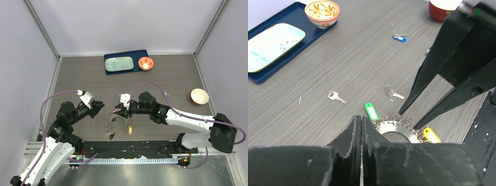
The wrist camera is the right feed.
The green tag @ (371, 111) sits 0.244 metres from the gripper's fingertips.
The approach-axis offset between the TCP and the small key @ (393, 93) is 0.206 metres.
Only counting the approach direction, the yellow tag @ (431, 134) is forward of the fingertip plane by 0.086 metres.
